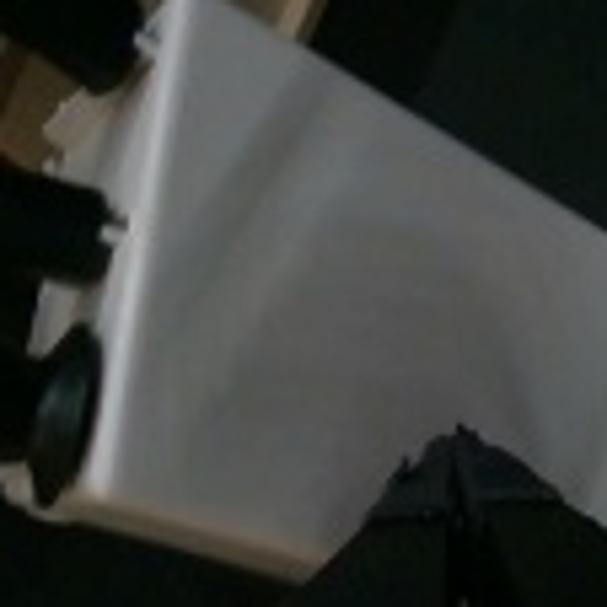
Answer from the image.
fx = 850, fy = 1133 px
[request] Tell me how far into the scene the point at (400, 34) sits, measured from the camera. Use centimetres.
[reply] approximately 30.9 cm
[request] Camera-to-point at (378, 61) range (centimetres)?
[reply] approximately 31.0 cm
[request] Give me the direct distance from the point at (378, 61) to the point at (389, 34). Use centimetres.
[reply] approximately 0.9 cm
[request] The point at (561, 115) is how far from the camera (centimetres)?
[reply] approximately 26.8 cm
